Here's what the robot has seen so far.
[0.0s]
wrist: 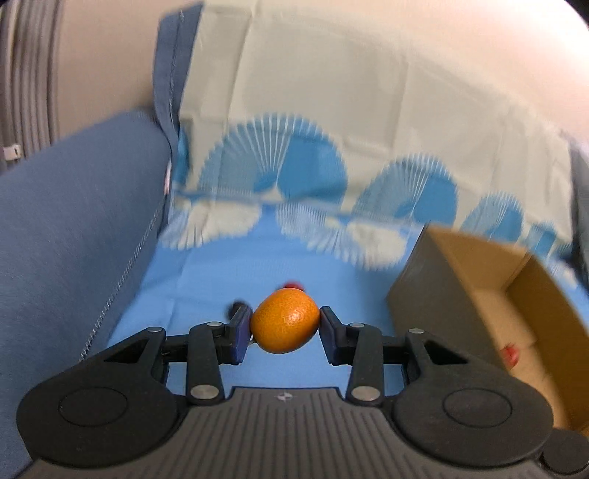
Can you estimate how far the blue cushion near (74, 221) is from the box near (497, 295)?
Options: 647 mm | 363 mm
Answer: 647 mm
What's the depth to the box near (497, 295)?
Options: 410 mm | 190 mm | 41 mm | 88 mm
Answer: 410 mm
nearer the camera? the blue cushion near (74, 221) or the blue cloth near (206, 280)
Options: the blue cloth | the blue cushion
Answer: the blue cushion
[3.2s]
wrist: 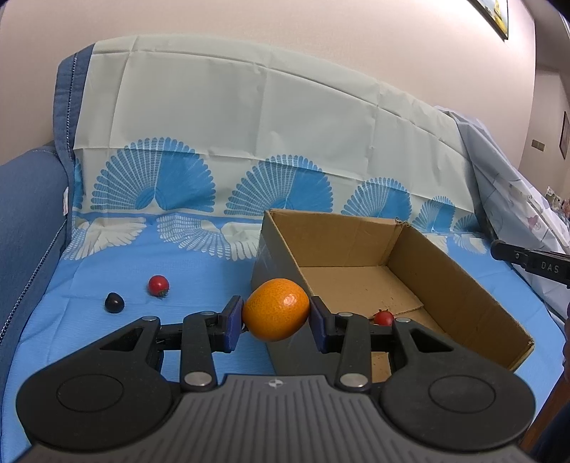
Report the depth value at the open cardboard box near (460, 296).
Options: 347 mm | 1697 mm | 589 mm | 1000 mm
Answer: 347 mm
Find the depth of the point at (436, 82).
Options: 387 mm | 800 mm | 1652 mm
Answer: 800 mm
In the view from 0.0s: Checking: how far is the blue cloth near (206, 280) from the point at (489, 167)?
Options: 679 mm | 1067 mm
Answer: 679 mm
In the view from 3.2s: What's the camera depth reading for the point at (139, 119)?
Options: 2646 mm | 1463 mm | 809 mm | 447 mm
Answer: 447 mm
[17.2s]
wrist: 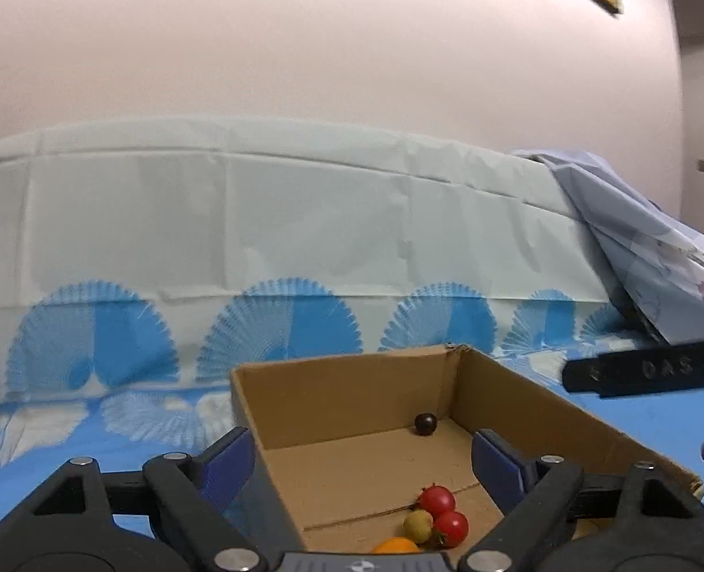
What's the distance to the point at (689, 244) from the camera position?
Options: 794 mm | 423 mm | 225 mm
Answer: 794 mm
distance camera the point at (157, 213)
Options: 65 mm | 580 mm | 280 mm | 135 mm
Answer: 580 mm
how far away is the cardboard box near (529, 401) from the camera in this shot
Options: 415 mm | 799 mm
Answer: 415 mm
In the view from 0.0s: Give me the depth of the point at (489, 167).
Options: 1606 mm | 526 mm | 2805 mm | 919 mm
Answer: 526 mm
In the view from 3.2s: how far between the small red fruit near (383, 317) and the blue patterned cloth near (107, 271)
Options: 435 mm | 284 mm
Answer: 435 mm
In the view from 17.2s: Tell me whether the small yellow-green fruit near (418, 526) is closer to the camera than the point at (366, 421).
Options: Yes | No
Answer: Yes
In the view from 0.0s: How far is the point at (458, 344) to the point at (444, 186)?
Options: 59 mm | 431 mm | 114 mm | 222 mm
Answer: 431 mm
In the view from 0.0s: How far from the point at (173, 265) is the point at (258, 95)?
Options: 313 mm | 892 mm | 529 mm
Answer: 313 mm
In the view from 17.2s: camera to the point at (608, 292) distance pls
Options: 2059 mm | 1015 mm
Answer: 1015 mm
